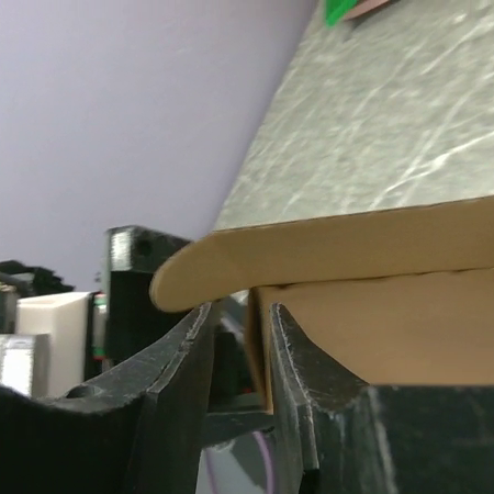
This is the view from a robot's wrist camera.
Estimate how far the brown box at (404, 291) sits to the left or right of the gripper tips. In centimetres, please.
6.8cm to the right
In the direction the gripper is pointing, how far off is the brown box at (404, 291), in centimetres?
2.5cm
